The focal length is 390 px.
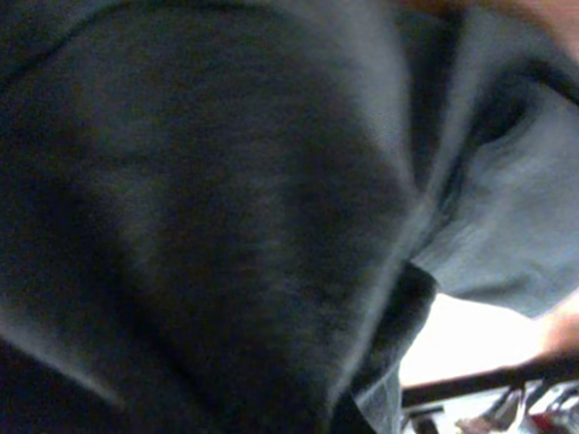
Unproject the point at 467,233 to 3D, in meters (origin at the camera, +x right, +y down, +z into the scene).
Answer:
(0.121, 0.011, 0.268)

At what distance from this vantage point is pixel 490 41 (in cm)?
19.2

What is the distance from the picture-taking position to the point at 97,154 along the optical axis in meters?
0.172

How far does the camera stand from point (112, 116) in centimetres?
16.8

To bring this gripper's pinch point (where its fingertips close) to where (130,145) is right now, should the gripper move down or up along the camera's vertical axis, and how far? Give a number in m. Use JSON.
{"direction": "up", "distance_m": 0.065}

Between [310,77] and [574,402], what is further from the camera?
[574,402]

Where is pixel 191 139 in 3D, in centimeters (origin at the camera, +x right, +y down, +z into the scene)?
(-4.3, -3.4, 17.1)

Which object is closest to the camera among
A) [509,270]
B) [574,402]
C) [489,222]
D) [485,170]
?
[485,170]

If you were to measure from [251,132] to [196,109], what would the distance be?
2.6 centimetres

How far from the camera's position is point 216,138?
6.78 inches

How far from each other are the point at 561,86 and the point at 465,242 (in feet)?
0.361

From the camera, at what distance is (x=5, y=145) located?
0.550ft

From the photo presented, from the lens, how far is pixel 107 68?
6.34 inches

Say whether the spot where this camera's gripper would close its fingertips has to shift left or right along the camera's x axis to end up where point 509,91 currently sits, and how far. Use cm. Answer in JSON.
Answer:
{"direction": "right", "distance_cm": 12.4}

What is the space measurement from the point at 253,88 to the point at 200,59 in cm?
2.5

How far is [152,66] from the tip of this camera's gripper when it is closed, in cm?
13.0

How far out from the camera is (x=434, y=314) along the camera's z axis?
0.337 meters

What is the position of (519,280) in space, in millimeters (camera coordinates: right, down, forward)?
(186, 51, 316)

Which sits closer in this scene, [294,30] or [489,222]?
[294,30]

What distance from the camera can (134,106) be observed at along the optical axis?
16.7cm

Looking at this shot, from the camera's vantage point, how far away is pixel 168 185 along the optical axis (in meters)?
0.172

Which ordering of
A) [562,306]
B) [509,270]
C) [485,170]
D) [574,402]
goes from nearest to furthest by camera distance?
1. [485,170]
2. [509,270]
3. [562,306]
4. [574,402]

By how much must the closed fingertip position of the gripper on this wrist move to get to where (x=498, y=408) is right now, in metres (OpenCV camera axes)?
(0.254, 0.197, 0.374)

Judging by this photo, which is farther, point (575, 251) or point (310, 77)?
point (575, 251)

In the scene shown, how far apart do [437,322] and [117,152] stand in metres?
0.298

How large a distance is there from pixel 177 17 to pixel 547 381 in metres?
0.534
